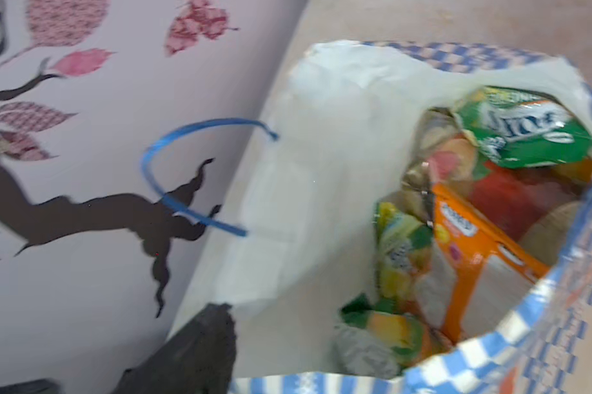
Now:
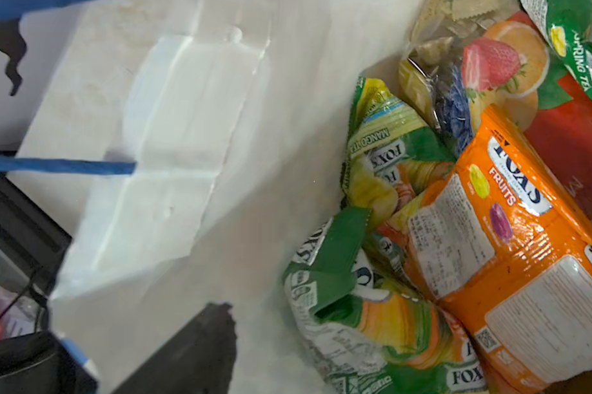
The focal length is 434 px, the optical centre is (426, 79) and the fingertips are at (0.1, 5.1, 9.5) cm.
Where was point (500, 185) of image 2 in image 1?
[450, 228]
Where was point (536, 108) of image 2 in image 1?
[472, 181]
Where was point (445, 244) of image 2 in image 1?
[437, 292]
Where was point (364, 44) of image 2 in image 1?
[375, 182]
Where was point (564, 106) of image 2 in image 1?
[489, 176]
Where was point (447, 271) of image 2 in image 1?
[439, 309]
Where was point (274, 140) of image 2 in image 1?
[320, 236]
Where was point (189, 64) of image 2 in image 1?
[272, 179]
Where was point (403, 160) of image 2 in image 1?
[410, 251]
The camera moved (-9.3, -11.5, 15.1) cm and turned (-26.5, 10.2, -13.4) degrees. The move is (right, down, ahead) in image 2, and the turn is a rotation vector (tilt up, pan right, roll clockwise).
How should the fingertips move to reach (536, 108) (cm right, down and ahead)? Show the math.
In image 1: (472, 181)
Lens distortion: small
Without the rotation = (472, 181) rotated by (26.5, -10.2, 13.4) degrees = (393, -23)
Shift in x = 393 - 536 = -143 px
Pixels from centre = 393 - 426 = -33 px
Depth = (focal length · move right - pixels from centre · move ahead) / shift = (434 · (-9.3) - (-33) · 15.1) / (-143) = (-4036.2 - (-498.3)) / (-143) = -3537.9 / (-143) = 24.7 cm
Right of the camera = (x - centre x) · depth / focal length = (536 - 426) · 24.7 / 434 = 6.3 cm
Down from the camera = (y - centre y) · depth / focal length = (108 - 79) · 24.7 / 434 = 1.7 cm
Offset = (right, down, depth) - fingertips = (6.3, 1.7, 24.7) - (0.1, 5.1, 9.5) = (6.2, -3.4, 15.2) cm
Between the fingers? no
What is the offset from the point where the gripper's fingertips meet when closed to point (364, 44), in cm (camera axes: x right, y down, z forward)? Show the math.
In image 1: (375, 182)
Lens distortion: small, but non-square pixels can throw off triangulation
Depth ≈ 29.4 cm
Right of the camera ≈ -4.3 cm
Down from the camera ≈ -2.2 cm
Offset = (right, down, depth) - fingertips = (-4.3, -2.2, 29.4) - (0.1, 5.1, 9.5) = (-4.4, -7.3, 19.9) cm
Between the fingers? no
